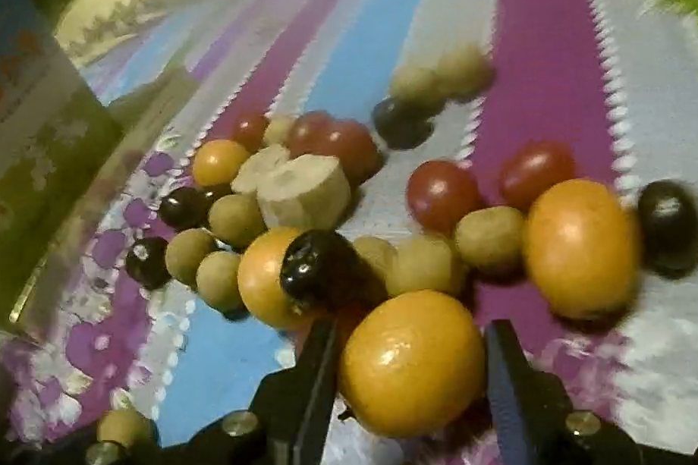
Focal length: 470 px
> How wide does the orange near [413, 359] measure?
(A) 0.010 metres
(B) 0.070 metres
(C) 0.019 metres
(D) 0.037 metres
(D)
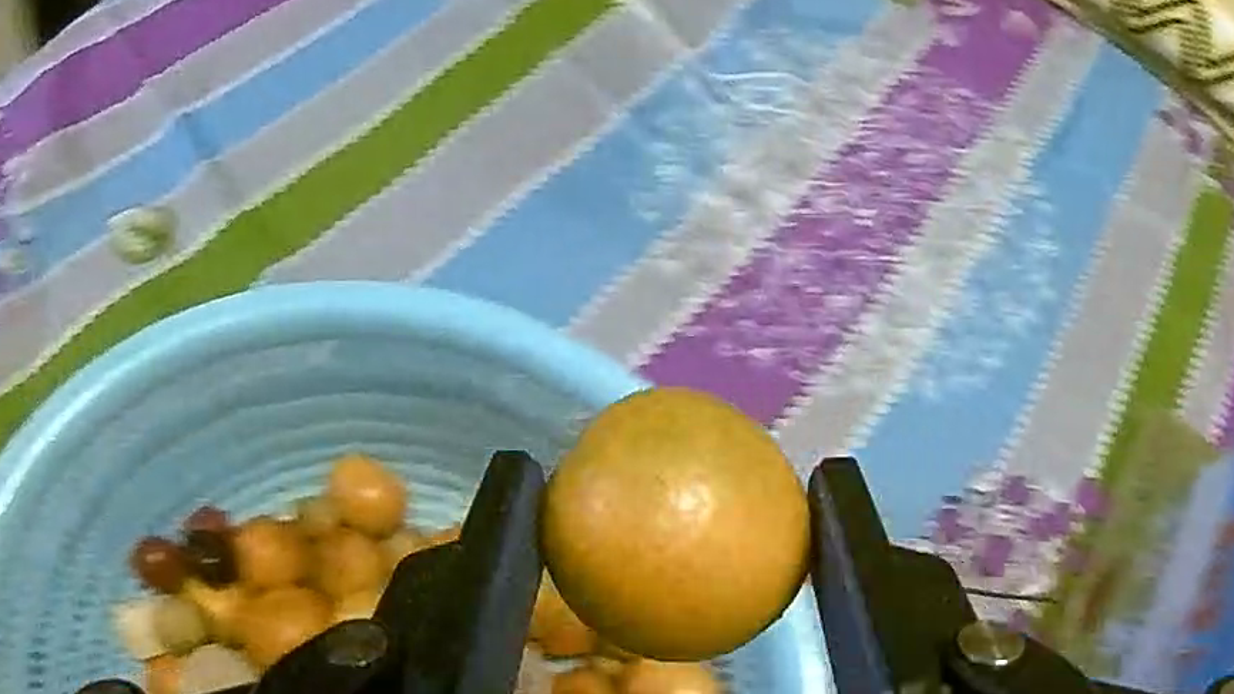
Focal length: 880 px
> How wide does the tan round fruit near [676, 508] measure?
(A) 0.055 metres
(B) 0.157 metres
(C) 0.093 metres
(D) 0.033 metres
(D)
